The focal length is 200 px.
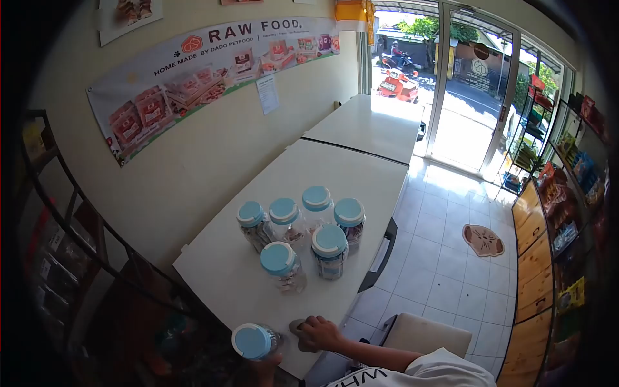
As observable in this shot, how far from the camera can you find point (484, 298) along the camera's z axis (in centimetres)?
106.3

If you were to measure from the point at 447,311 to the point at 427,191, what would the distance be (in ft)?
4.364

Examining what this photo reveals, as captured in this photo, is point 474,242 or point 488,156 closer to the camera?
point 474,242

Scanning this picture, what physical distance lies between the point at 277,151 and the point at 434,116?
1.944 meters

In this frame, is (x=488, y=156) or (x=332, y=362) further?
(x=488, y=156)

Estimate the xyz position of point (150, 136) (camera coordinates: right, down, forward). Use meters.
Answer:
(-0.703, -0.243, 0.577)

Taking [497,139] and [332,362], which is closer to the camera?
[332,362]

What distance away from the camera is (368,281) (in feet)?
2.006

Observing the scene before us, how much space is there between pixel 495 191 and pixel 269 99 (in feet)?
9.225

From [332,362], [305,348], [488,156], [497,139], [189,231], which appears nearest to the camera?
[305,348]

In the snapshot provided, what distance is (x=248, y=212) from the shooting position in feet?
1.927

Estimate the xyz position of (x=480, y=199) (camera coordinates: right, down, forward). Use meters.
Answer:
(2.157, 0.072, 1.960)

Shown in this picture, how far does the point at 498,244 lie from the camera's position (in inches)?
51.78

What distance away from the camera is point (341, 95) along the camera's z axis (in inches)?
87.27

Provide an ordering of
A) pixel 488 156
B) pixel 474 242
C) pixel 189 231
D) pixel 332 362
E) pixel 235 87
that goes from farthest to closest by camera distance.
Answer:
pixel 488 156 > pixel 474 242 > pixel 332 362 > pixel 235 87 > pixel 189 231

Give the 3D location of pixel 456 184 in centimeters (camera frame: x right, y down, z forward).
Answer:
(168.6, -11.7, 196.9)

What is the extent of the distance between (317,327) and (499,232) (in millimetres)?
2184

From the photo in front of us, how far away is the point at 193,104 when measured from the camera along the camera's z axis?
71.3 cm

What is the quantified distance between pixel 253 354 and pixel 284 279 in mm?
257

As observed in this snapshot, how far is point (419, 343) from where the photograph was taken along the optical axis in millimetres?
680

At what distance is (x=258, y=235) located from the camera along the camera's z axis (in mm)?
611

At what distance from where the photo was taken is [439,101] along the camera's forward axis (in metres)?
1.796

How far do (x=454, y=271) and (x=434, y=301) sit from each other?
1.121 feet
